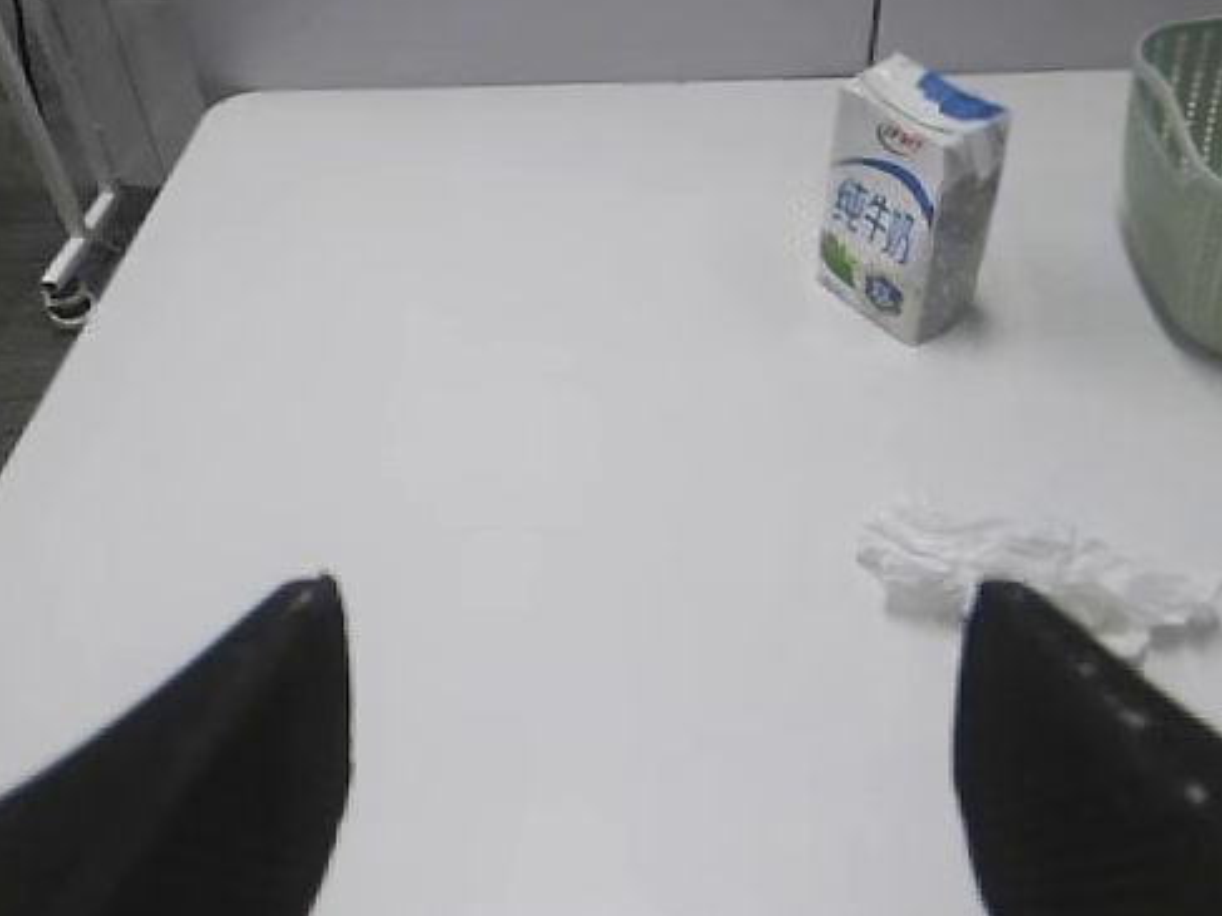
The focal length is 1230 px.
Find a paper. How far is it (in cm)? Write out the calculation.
Location: (927, 555)
Edge pixels: (859, 546), (1219, 613)
Size in the image = sqrt((1219 - 859)^2 + (613 - 546)^2) = 366 px
Physical size ≈ 12.6 cm
Distance from the camera = focal length * physical size / size in the image = 1230 * 12.6 / 366 = 42.3 cm
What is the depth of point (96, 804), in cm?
7.8
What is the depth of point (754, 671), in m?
0.423
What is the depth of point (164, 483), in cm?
50.0
